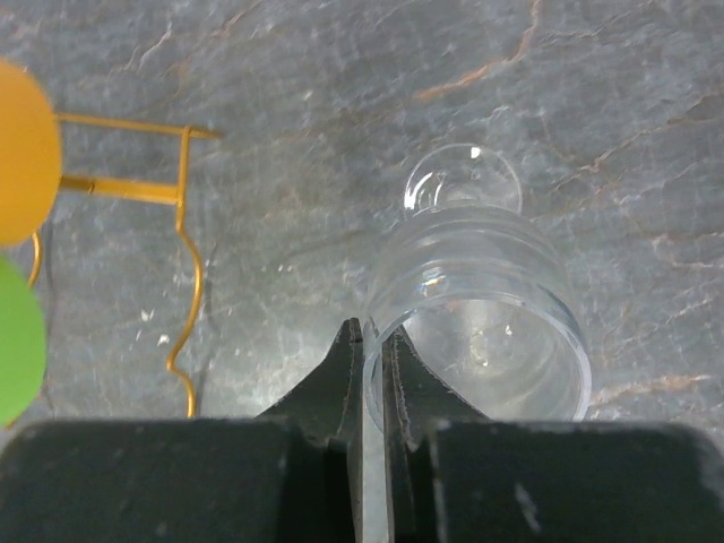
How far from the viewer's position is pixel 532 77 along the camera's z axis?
0.336 m

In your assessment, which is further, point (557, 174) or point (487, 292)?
point (557, 174)

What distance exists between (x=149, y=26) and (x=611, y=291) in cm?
40.1

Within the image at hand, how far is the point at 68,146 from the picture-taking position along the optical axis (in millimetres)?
407

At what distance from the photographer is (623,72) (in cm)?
32.5

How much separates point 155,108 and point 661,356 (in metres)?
0.423

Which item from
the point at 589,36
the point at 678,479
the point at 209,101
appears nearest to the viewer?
the point at 678,479

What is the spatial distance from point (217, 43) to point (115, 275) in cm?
20.3

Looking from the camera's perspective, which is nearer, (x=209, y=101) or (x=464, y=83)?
(x=464, y=83)

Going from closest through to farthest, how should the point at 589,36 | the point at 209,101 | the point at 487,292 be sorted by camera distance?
the point at 487,292 → the point at 589,36 → the point at 209,101

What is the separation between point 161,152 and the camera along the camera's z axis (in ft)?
1.286

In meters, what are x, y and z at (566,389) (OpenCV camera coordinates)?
(0.060, 0.035, 0.141)

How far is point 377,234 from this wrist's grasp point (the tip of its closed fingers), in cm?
22.2

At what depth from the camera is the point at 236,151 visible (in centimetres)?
38.0

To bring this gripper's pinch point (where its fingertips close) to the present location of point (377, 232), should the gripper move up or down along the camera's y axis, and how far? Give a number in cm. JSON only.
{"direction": "up", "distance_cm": 4.7}

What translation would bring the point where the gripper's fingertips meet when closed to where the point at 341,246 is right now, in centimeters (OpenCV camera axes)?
(-2.0, -3.7, 22.3)

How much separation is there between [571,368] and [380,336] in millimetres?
60

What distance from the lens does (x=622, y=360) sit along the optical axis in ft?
1.120

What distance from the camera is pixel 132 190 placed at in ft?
1.133

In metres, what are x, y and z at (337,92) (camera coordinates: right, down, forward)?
(-0.018, -0.133, 0.362)

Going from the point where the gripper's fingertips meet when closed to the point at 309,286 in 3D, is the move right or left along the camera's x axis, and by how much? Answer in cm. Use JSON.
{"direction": "left", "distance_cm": 4.5}

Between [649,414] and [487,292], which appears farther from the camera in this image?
[649,414]

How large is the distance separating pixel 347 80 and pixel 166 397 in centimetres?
29.3

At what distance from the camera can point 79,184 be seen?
13.62 inches

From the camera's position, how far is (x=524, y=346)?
0.494 ft

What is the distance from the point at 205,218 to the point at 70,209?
0.120m

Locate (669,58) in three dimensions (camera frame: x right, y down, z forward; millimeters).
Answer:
(207, -144, 319)
